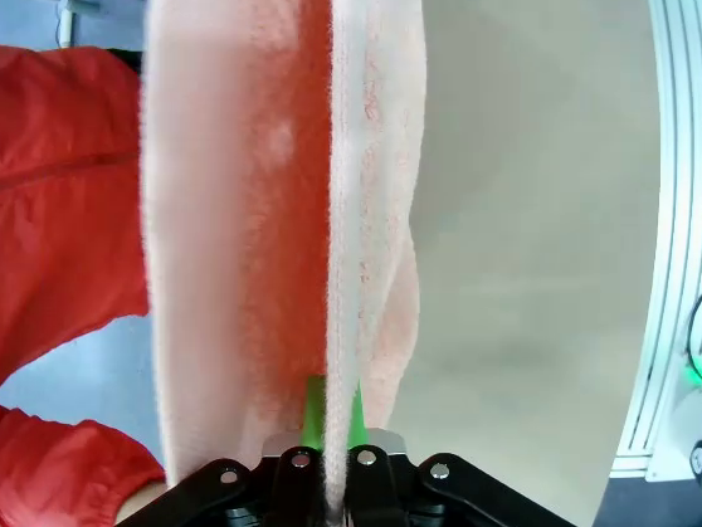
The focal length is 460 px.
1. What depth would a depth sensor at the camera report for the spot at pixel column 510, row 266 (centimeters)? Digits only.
48.2
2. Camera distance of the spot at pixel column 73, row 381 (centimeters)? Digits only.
191.2
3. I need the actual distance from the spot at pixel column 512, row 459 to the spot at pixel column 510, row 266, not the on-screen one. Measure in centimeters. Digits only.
25.8
